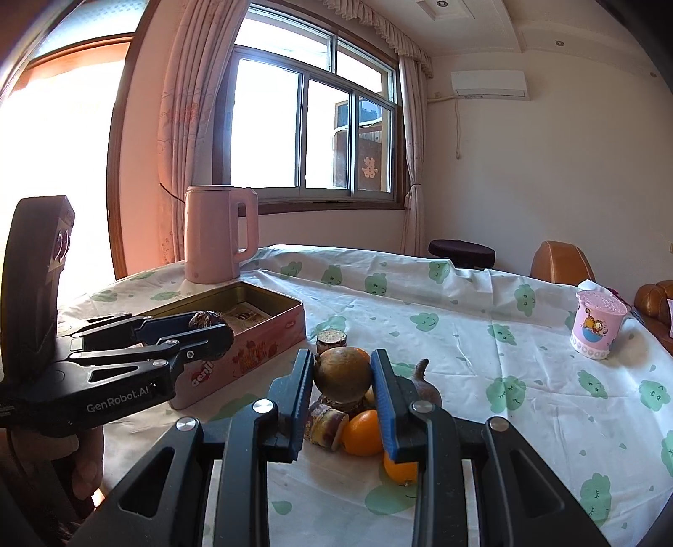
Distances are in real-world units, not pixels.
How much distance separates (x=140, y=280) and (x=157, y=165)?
743 millimetres

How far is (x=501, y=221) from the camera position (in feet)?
6.674

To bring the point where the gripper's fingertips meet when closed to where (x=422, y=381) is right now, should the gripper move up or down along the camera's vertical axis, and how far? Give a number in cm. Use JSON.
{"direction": "down", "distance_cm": 3.6}

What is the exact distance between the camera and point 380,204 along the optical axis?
6.980ft

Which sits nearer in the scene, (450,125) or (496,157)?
(496,157)

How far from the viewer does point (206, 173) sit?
1.043 metres

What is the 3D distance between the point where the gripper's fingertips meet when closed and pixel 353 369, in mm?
23

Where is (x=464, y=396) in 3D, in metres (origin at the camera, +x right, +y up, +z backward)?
(0.124, -0.107, -0.221)

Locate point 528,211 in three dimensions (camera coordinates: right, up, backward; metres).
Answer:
(1.728, 0.719, -1.823)

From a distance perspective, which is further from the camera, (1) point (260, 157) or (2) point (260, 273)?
(1) point (260, 157)

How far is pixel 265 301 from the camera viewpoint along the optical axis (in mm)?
380

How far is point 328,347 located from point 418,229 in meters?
2.327

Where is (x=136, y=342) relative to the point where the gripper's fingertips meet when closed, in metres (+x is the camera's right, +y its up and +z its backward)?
(-0.151, -0.002, -0.015)

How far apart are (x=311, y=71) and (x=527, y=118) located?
1959 mm

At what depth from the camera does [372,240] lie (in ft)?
7.063

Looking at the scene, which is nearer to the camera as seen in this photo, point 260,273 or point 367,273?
point 367,273

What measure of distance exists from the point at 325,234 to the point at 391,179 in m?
1.019

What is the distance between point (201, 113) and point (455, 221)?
2341 millimetres

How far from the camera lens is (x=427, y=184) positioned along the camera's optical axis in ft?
8.004

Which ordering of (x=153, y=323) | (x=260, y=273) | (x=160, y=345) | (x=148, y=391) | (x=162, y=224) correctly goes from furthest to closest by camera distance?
(x=162, y=224), (x=260, y=273), (x=153, y=323), (x=160, y=345), (x=148, y=391)

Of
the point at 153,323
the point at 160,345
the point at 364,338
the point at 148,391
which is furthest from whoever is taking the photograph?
the point at 364,338

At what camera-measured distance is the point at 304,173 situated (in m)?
1.563

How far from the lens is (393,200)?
2330mm

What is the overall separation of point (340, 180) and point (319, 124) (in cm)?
48.4

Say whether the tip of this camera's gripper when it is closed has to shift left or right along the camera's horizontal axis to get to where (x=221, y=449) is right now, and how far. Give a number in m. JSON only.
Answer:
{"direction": "left", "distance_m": 0.036}

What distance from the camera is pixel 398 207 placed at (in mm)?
2322

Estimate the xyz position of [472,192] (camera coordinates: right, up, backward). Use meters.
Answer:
(1.298, 0.950, -2.153)
